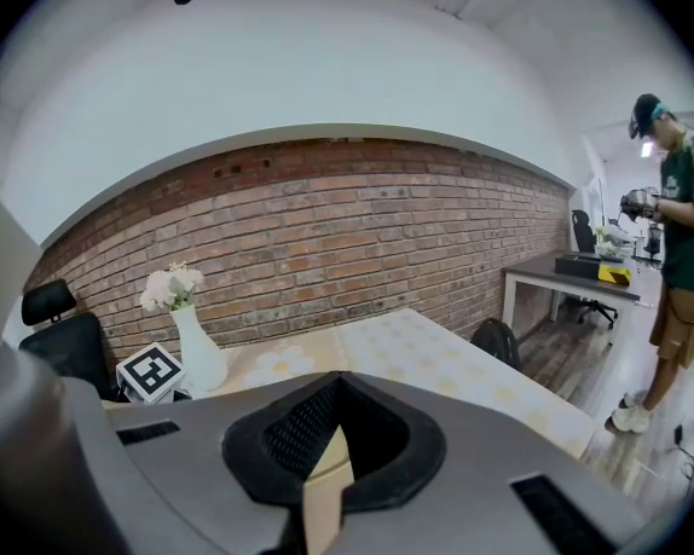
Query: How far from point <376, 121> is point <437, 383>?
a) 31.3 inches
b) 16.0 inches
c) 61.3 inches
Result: a)
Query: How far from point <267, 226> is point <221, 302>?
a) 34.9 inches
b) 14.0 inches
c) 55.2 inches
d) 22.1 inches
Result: b)
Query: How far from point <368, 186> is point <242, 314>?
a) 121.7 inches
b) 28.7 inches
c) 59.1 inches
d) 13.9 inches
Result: b)
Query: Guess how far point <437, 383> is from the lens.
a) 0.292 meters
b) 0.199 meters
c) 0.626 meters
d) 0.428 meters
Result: a)
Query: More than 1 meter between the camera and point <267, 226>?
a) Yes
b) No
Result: b)
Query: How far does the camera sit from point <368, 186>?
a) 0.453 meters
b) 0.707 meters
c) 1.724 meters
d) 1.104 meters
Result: b)
